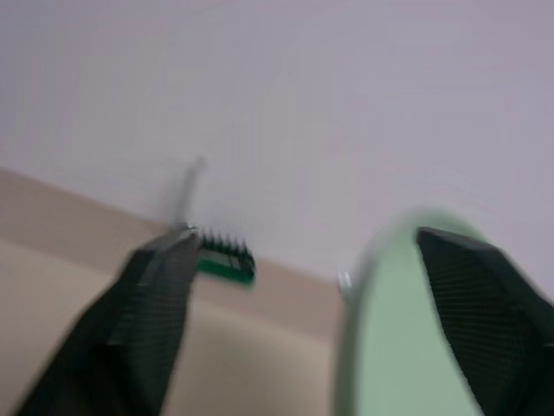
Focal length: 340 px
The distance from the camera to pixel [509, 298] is 2.5 in.
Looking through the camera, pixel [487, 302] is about 2.7 in away.
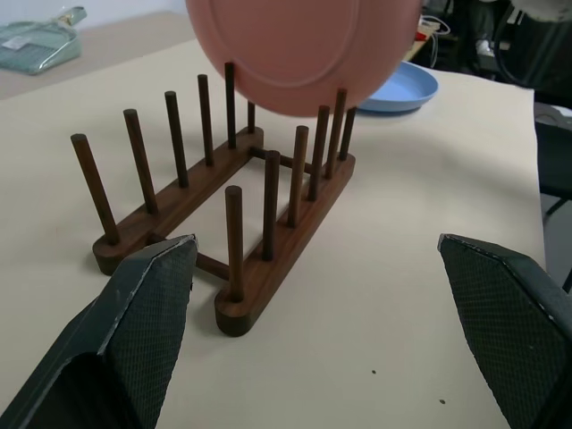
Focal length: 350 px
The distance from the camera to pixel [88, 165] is 8.1 in.
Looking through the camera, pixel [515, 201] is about 13.3 in away.
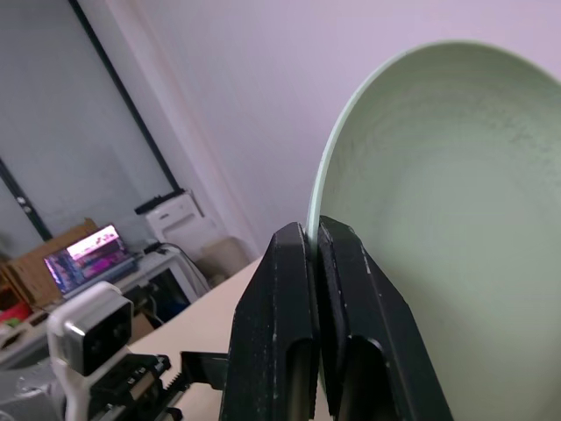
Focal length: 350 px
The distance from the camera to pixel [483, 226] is 5.6 in.
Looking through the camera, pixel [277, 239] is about 3.1 in away.
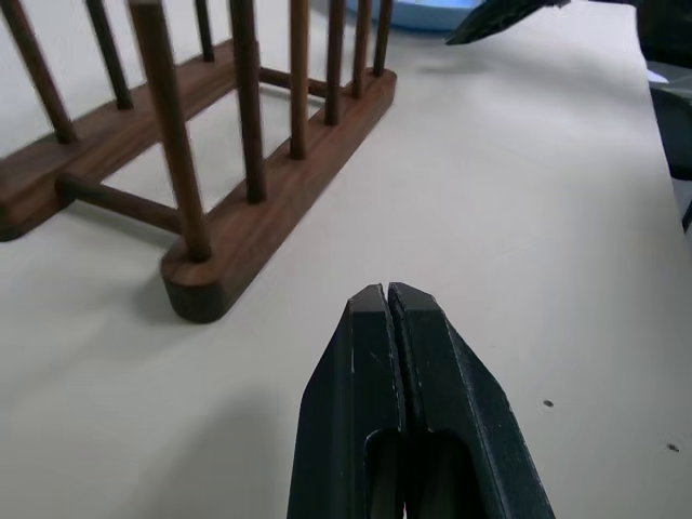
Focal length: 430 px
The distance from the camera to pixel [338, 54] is 8.1 in.
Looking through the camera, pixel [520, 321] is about 6.4 in away.
